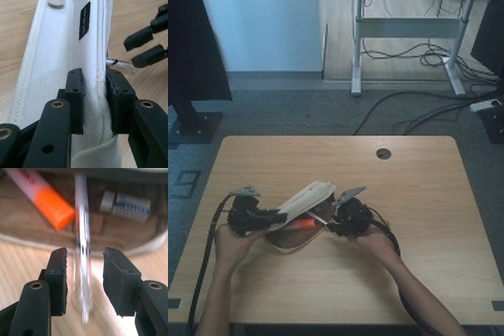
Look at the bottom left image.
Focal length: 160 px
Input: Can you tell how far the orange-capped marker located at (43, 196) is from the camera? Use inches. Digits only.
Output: 5.4
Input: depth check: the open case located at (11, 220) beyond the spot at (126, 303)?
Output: Yes
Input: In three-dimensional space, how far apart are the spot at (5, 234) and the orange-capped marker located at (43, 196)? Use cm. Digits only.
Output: 5.4
